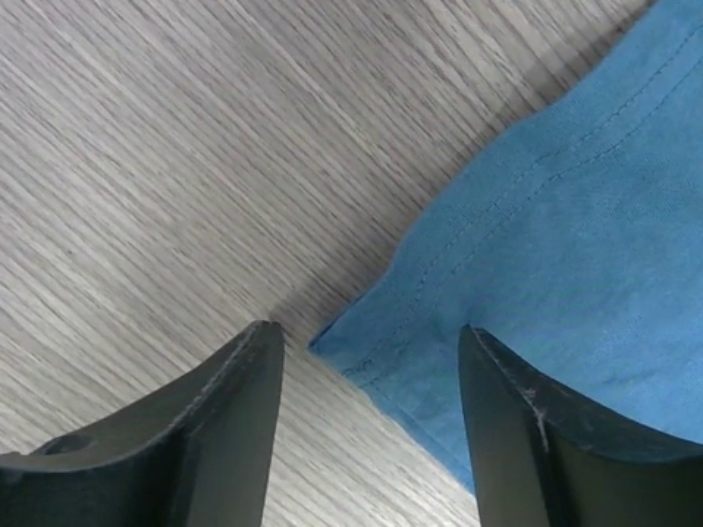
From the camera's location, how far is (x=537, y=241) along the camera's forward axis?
14.7cm

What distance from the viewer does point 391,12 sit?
5.27 inches

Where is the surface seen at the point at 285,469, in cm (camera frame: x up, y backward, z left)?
(-5.9, -16.6, 1.9)

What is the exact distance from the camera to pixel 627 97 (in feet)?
0.443

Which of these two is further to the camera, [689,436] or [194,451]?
[689,436]

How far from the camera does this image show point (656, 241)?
0.146m

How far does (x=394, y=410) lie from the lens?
6.26 inches

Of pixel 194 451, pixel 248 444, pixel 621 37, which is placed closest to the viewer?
pixel 194 451

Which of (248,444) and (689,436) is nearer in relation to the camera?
(248,444)

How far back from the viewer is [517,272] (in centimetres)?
14.8

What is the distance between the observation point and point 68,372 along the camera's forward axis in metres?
0.158

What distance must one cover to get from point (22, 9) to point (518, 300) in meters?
0.138

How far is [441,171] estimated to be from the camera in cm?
14.3

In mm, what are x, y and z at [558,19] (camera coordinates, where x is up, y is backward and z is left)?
(58, -134, -49)

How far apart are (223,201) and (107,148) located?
3.0 cm

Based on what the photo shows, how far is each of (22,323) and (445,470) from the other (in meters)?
0.123

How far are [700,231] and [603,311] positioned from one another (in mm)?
32

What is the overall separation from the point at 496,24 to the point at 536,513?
0.107m

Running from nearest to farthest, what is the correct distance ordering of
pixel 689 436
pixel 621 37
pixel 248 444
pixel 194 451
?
pixel 194 451, pixel 248 444, pixel 621 37, pixel 689 436

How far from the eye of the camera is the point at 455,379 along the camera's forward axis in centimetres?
15.7

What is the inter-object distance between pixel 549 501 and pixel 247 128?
10.6cm

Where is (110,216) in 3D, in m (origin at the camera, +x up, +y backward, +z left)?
(0.012, -0.147, 0.060)

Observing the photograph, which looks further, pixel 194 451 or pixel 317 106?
pixel 317 106
